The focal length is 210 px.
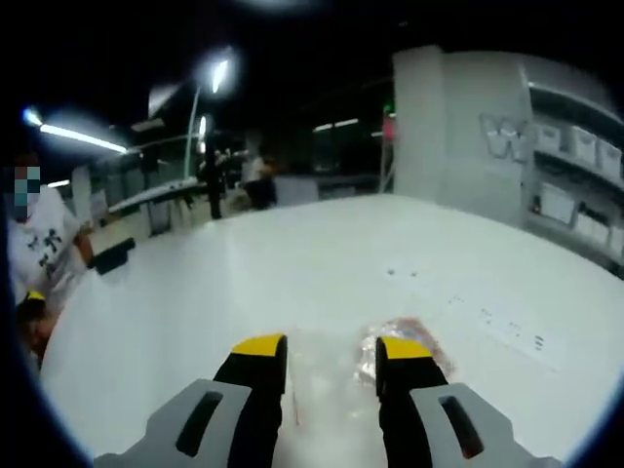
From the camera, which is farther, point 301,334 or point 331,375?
point 301,334

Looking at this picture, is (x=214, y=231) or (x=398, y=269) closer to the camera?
(x=398, y=269)

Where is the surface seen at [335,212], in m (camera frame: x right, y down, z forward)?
(0.037, -0.094, 0.631)

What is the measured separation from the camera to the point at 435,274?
27.6 cm

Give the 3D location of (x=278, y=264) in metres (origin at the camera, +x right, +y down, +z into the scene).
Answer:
(-0.069, 0.033, 0.312)

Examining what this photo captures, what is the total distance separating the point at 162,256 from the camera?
32.7 cm

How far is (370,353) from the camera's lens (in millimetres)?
156

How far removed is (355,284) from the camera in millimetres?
264

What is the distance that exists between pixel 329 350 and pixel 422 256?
247mm

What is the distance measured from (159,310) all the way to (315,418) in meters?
0.220

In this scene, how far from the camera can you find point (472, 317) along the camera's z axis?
0.602ft

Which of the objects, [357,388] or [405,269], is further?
[405,269]

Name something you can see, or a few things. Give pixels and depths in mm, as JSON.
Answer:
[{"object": "bag", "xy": [369, 360], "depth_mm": 149}]

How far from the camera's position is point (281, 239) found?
1.363 feet

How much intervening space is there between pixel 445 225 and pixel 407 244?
22.1 centimetres

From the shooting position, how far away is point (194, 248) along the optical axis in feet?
1.218

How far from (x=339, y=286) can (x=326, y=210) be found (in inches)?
16.72

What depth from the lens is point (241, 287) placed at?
254 mm
